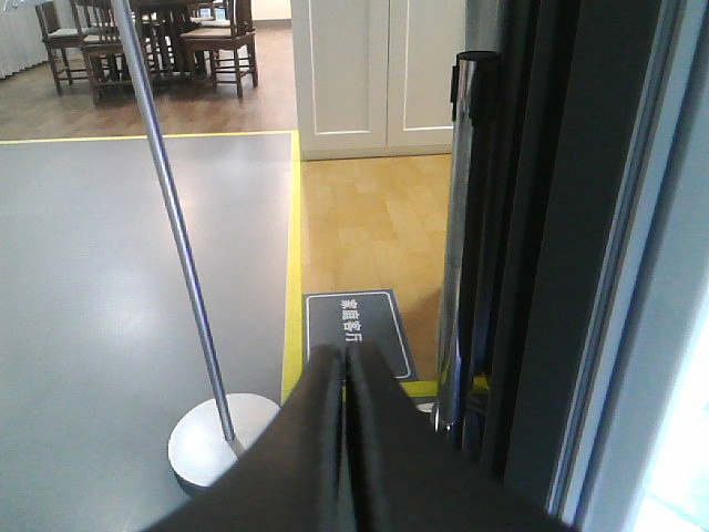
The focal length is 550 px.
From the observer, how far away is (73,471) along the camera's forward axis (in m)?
1.185

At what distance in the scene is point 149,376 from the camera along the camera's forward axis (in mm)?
1447

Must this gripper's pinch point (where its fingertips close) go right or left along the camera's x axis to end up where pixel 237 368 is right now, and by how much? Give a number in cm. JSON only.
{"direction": "left", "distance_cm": 27.6}

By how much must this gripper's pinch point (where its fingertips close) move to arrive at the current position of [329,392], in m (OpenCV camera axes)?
(-0.002, -0.005, -0.027)

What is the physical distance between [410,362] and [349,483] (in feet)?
4.701

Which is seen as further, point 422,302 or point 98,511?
point 422,302

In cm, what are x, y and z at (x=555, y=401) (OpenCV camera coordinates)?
(16.8, 12.3, 43.2)

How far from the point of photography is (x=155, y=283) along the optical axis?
6.152 feet

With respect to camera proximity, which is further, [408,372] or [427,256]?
[427,256]

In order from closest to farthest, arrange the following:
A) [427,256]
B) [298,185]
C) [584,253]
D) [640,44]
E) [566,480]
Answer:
1. [640,44]
2. [584,253]
3. [566,480]
4. [427,256]
5. [298,185]

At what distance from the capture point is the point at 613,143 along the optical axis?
0.331 metres

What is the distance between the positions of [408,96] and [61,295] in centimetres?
190.5

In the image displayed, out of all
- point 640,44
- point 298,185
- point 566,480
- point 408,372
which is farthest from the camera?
point 298,185

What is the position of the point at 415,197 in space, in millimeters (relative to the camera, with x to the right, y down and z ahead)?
(344, -211, 2487)

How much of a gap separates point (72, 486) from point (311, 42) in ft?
7.272

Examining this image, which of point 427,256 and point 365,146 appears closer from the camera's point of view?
point 427,256

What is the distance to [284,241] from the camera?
2.149 m

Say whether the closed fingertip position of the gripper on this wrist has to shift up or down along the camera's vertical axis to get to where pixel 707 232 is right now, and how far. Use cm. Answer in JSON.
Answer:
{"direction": "up", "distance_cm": 3.6}

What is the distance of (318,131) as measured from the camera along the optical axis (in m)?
2.946

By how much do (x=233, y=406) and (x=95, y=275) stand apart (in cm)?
93.0

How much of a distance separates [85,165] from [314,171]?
48.59 inches

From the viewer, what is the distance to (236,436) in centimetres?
120.9

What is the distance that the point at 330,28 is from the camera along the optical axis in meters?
2.705

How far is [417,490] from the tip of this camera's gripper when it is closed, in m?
0.055

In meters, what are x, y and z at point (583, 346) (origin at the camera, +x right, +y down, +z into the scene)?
(0.175, 0.073, 0.398)

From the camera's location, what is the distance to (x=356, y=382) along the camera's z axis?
0.324 feet

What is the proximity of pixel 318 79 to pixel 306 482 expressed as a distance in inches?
113.69
